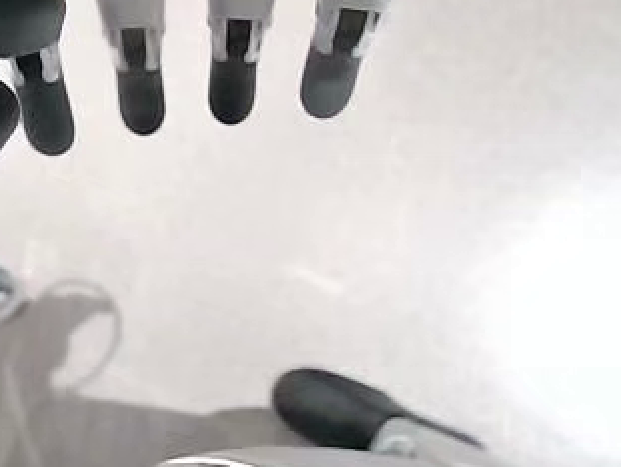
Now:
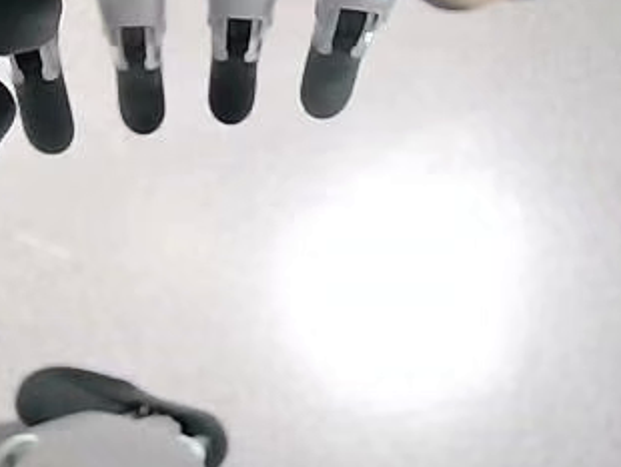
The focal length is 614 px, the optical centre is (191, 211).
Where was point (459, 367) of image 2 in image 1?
out of view
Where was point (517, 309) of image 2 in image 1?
out of view
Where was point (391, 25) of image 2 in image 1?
out of view
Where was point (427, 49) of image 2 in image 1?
out of view
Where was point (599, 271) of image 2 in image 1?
out of view
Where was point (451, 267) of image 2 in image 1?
out of view
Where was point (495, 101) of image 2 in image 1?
out of view
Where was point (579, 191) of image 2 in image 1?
out of view
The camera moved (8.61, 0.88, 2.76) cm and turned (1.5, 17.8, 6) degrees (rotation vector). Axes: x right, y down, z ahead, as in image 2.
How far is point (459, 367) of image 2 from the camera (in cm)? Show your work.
In image 1: out of view, so can't triangulate
Depth ≈ 54.9 cm
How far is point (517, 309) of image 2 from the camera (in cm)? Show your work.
In image 1: out of view, so can't triangulate
Depth ≈ 55.8 cm
